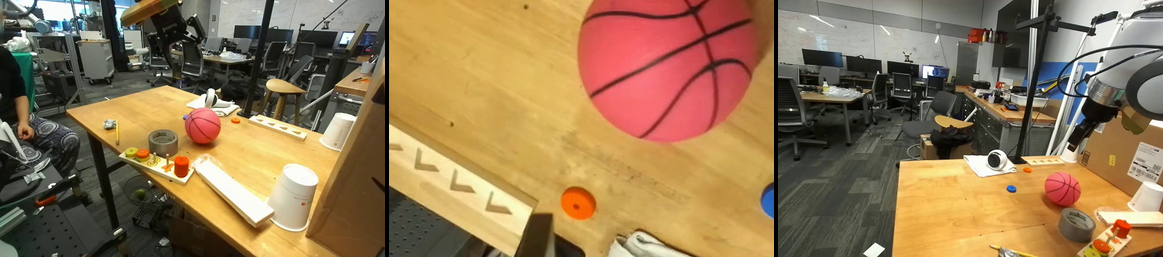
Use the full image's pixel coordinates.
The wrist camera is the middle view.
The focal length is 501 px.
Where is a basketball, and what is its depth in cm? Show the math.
Position in the image: (667, 51)
Edges: (593, 1), (741, 98)
Span in the image = sqrt((741 - 593)^2 + (98 - 1)^2) = 177 px
Actual span ≈ 11.2 cm
Depth = focal length * actual span / span in the image = 501 * 11.2 / 177 = 31.7 cm
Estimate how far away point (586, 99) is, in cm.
45.8
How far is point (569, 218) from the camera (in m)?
0.549
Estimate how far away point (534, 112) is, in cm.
48.8
